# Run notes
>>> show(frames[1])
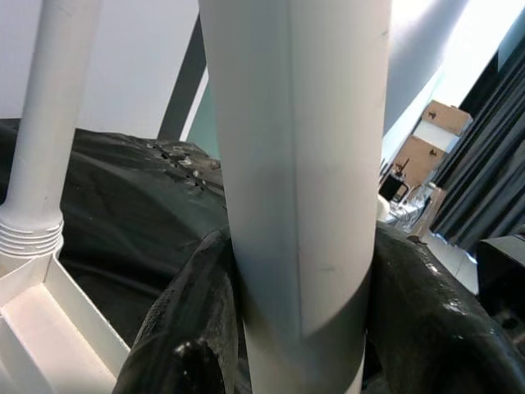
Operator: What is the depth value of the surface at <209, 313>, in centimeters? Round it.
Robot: Somewhere near 6 cm.
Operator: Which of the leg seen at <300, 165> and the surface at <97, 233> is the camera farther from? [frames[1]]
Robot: I think the surface at <97, 233>.
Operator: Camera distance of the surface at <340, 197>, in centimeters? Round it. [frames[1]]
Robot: 6 cm, roughly.
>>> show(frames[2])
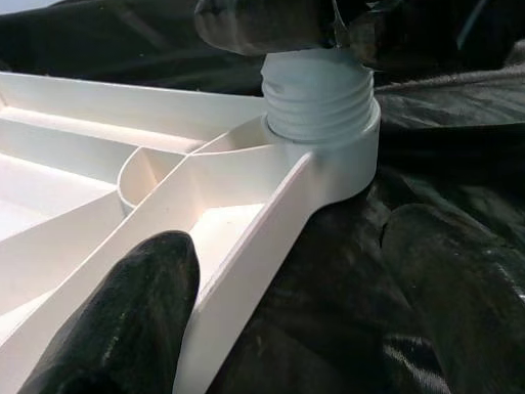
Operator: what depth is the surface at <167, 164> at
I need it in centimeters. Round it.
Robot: 18 cm from the camera.
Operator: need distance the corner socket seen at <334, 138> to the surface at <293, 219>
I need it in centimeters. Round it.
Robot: ~4 cm
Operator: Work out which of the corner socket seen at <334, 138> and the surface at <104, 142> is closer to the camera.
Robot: That's the corner socket seen at <334, 138>.
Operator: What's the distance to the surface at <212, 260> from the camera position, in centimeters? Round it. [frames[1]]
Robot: The depth is 7 cm.
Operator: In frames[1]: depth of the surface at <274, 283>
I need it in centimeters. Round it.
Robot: Estimated at 7 cm.
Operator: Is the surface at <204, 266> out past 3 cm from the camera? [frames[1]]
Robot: Yes
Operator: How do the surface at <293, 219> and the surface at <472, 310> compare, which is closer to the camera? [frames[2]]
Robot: Should be the surface at <472, 310>.
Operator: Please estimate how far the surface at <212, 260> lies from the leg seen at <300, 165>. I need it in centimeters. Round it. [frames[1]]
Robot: approx 3 cm
